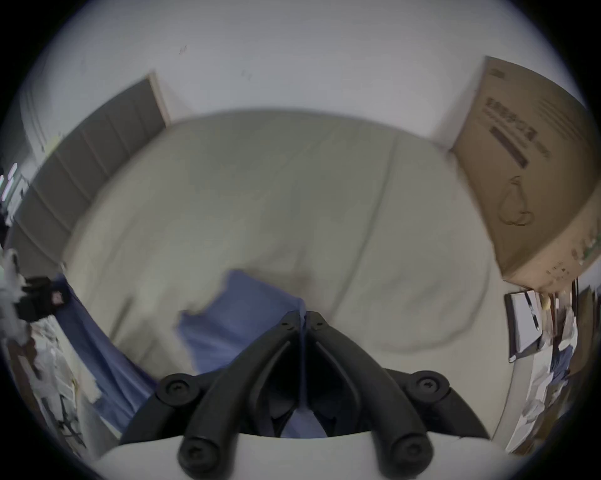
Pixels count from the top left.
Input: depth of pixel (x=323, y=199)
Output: 330mm
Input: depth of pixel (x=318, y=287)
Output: 245mm
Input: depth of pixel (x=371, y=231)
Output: 292mm
